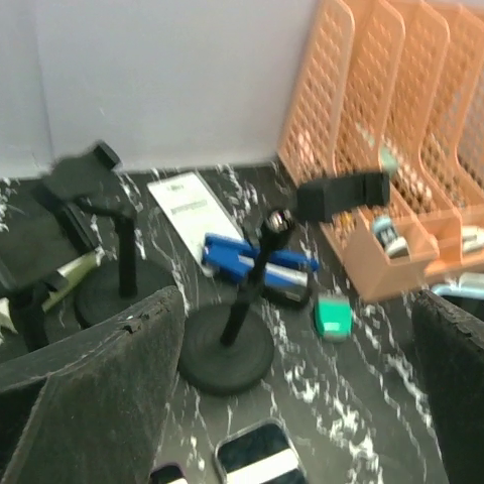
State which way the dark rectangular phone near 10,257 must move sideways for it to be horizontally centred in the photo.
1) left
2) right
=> 2)
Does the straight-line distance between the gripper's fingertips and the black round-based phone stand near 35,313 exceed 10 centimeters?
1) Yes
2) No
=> 1)
